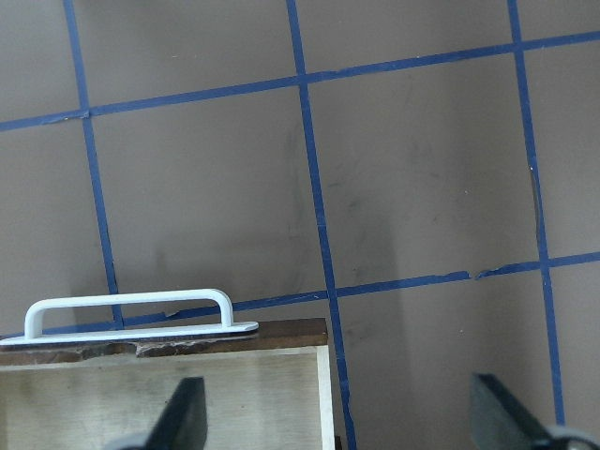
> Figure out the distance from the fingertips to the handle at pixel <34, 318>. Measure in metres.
About 0.297 metres.
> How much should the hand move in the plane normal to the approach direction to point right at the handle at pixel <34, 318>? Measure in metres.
0.230 metres left, 0.036 metres down.
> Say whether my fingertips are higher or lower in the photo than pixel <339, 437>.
Higher.
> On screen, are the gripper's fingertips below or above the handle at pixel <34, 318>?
Below.
